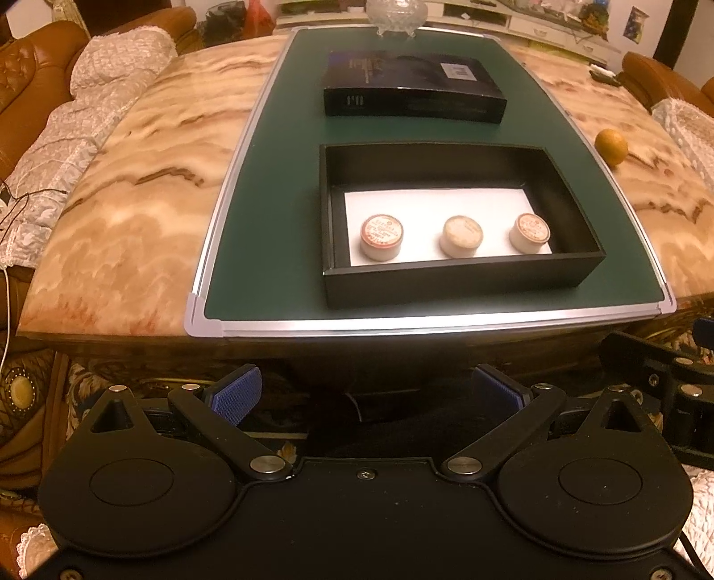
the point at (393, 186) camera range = 36.2 cm
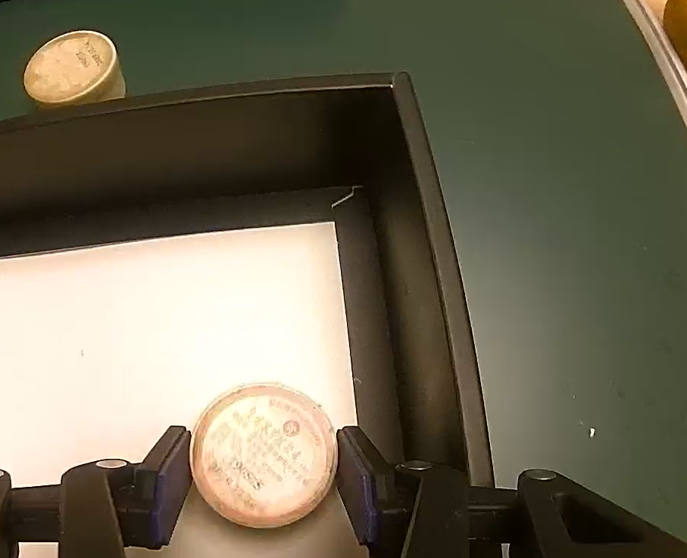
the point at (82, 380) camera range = 17.1 cm
